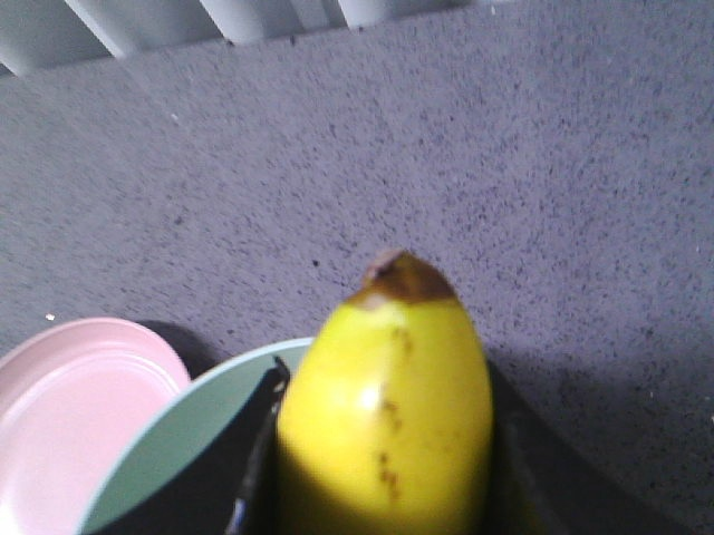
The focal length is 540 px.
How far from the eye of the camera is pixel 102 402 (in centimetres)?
35.4

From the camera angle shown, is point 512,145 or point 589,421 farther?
point 512,145

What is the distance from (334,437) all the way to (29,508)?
0.35m

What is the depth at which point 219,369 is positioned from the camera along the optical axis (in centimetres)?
23.0

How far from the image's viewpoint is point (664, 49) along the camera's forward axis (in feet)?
1.18

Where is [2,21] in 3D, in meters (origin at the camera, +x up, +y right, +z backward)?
(0.238, -0.364, -0.557)

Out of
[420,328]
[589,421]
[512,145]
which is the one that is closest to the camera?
[420,328]

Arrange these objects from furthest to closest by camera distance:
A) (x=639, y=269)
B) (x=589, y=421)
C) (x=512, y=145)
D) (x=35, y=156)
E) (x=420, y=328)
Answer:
1. (x=35, y=156)
2. (x=512, y=145)
3. (x=639, y=269)
4. (x=589, y=421)
5. (x=420, y=328)

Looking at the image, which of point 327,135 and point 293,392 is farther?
point 327,135

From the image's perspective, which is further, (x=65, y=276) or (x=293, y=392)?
(x=65, y=276)

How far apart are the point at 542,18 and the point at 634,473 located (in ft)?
1.04

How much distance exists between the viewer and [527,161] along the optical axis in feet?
1.15

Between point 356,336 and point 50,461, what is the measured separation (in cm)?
34.7

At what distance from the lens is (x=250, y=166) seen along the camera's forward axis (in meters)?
0.43

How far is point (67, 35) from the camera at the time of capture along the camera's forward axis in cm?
56.6

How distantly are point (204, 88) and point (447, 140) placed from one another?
0.24 metres

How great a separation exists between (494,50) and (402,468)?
1.277 feet

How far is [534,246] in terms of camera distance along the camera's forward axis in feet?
1.05

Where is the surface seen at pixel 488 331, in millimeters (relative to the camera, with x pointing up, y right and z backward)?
(-42, 71, -305)

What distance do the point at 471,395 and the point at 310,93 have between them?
1.316ft

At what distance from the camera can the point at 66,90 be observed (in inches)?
22.52

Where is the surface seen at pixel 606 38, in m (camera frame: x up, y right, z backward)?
(0.150, 0.169, -0.380)

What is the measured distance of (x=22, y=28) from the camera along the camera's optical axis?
0.56 m
